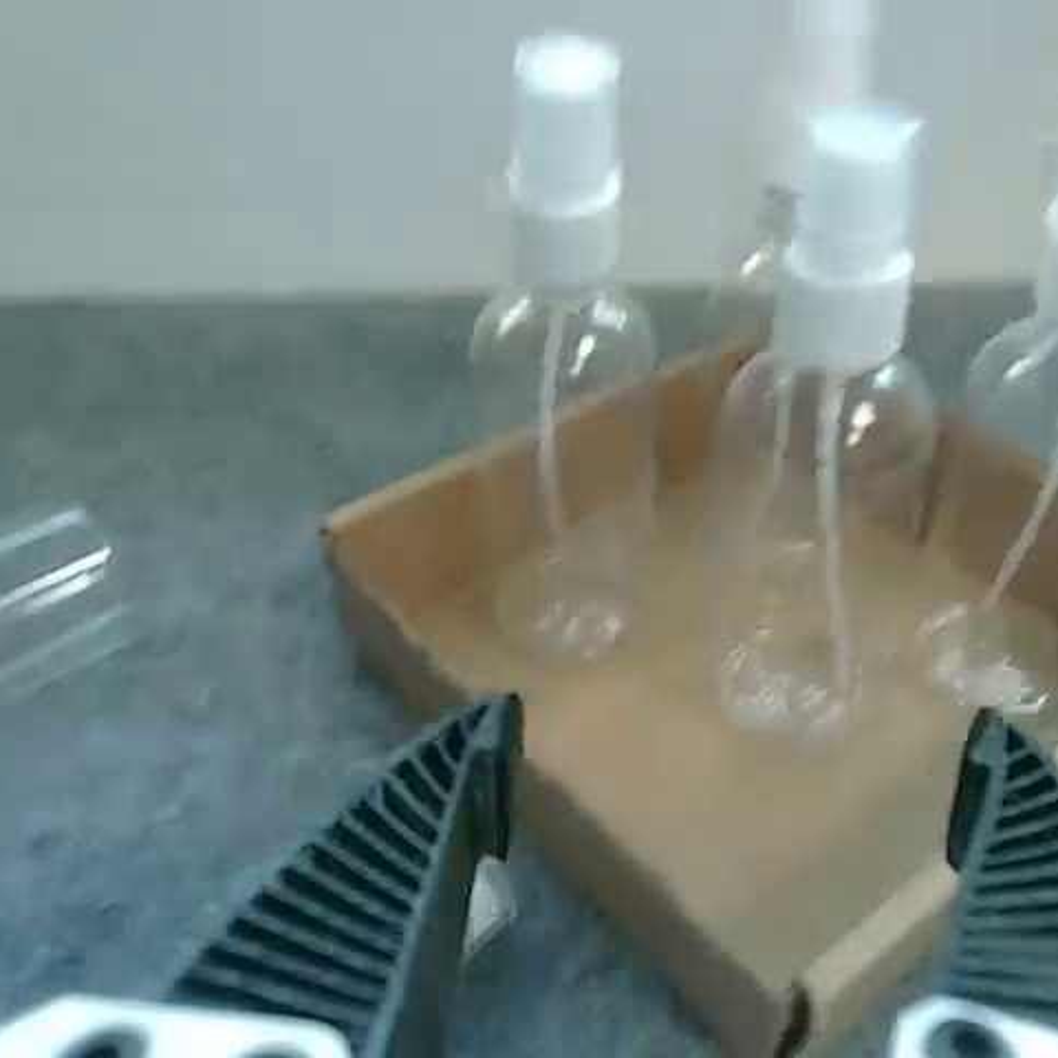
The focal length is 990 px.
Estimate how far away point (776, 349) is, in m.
0.188
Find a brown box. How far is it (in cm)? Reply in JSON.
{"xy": [768, 869], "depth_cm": 21.4}
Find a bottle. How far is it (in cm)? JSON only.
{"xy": [827, 439], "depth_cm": 18.6}
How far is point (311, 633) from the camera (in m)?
0.268
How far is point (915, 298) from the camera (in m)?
0.414
